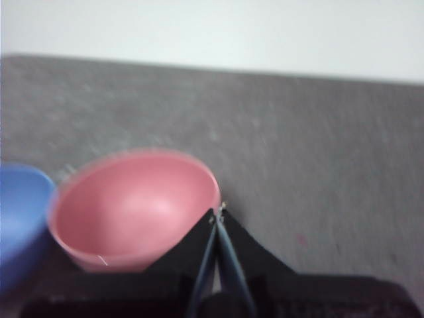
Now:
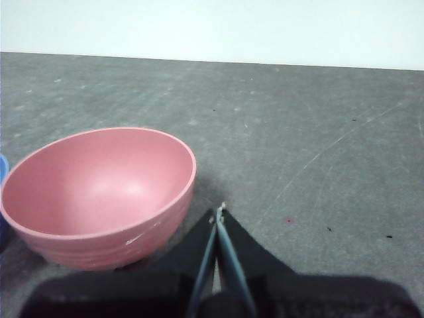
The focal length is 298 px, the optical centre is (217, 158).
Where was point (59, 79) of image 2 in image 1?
[89, 86]
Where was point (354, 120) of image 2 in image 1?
[369, 139]
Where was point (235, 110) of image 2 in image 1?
[254, 124]
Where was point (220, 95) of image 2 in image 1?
[240, 108]
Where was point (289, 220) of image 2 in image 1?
[301, 238]
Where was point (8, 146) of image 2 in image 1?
[46, 157]
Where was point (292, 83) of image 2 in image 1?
[310, 96]
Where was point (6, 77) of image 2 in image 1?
[40, 82]
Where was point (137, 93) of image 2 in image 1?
[161, 103]
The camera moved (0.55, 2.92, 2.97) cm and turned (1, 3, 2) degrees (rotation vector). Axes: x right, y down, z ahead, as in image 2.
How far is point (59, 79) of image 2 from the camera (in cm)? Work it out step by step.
In image 1: (89, 86)
Lens distortion: small
Corrected for the turn = (89, 86) rotated by (-1, -3, -2) degrees = (68, 95)
Disparity in y = 95 − 79 = 16 px
Pixels from centre = 95 − 158 = -63 px
Depth = (focal length × move down − pixels from centre × move ahead) / disparity = (298 × 2.92 − (-63) × 2.97) / 16 = (870.16 − (-187.11)) / 16 = 1057.27 / 16 = 66.1 cm
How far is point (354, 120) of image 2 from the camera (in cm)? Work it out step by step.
In image 1: (369, 139)
Lens distortion: small
Corrected for the turn = (369, 139) rotated by (-1, -3, -2) degrees = (349, 140)
Disparity in y = 140 − 120 = 20 px
Pixels from centre = 140 − 158 = -18 px
Depth = (focal length × move down − pixels from centre × move ahead) / disparity = (298 × 2.92 − (-18) × 2.97) / 20 = (870.16 − (-53.46)) / 20 = 923.62 / 20 = 46.2 cm
